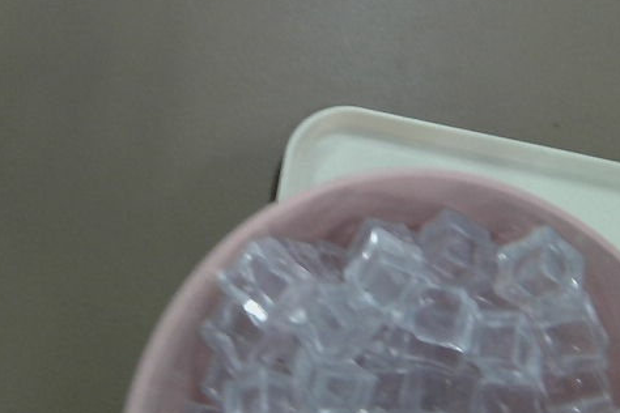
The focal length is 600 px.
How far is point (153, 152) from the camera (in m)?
0.318
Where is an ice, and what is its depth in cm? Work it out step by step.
Location: (539, 265)
Opposite edges: (495, 281), (577, 252)
Apparent span = sqrt((577 - 495)^2 + (281 - 252)^2) = 87 px
Actual span ≈ 3.2 cm
Depth = focal length * actual span / apparent span = 600 * 3.2 / 87 = 22.1 cm
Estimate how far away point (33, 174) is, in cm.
30.7
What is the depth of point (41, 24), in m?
0.336
